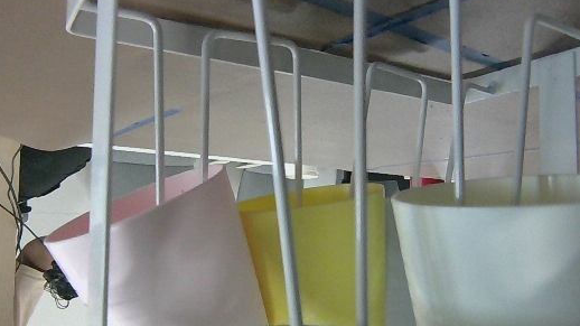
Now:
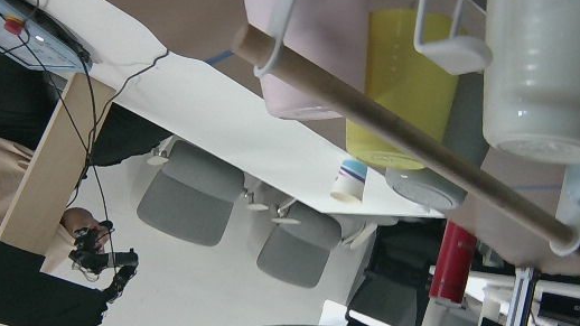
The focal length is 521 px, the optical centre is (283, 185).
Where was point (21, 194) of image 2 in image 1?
out of view
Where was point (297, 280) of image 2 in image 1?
hidden
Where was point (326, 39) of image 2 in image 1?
out of view
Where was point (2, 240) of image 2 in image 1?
out of view
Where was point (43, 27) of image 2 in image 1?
out of view
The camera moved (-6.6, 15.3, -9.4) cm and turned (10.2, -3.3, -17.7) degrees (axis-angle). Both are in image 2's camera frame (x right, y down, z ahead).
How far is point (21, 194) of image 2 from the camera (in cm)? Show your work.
Same point in image 1: out of view, so can't triangulate
Estimated depth ≈ 110.2 cm
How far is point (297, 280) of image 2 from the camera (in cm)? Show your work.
Same point in image 1: hidden, so can't triangulate
Estimated depth ≈ 287.3 cm
